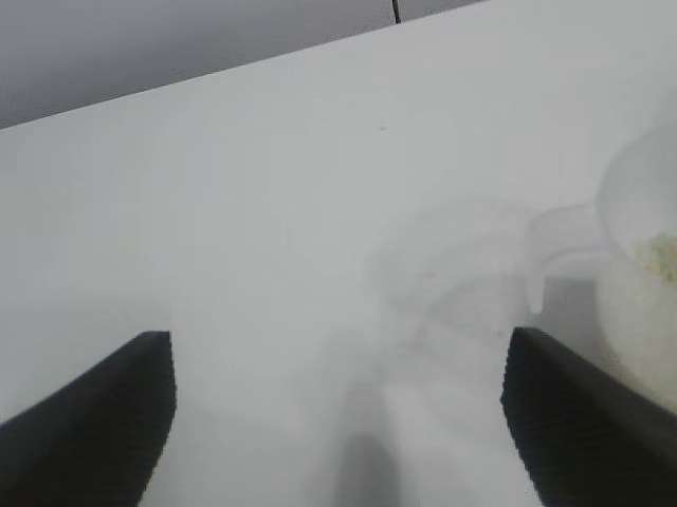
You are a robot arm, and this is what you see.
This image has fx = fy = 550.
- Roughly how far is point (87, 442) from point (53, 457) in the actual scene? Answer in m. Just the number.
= 0.010
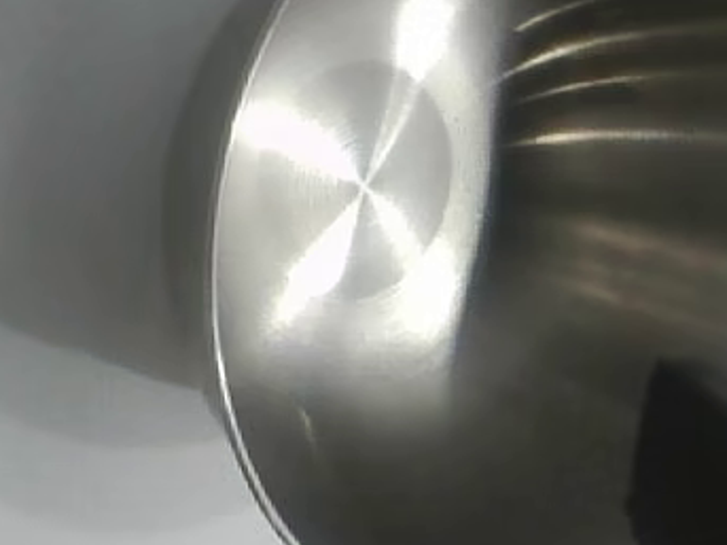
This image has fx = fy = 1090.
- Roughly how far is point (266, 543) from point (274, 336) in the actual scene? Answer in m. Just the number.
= 0.079
